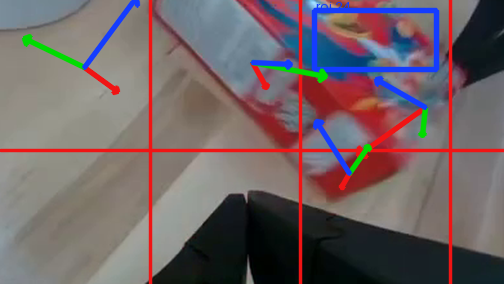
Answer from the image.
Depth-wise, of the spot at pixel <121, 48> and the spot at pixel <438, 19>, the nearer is the spot at pixel <121, 48>.
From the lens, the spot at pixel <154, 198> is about 5.8 inches away.
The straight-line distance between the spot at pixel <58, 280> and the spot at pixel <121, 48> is 3.7 inches.
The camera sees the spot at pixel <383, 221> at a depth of 7.6 inches.
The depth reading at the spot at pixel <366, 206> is 7.5 inches.
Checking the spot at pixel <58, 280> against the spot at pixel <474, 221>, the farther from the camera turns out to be the spot at pixel <474, 221>.
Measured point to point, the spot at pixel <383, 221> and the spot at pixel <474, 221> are 2.3 inches apart.
